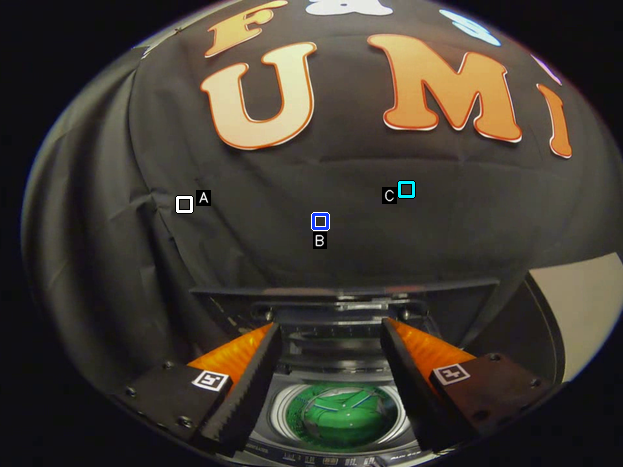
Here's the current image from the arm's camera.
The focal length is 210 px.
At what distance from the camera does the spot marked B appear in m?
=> About 0.534 m.
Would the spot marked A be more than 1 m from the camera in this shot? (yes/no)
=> No.
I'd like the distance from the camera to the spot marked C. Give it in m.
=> About 0.432 m.
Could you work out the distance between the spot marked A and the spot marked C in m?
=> About 0.623 m.
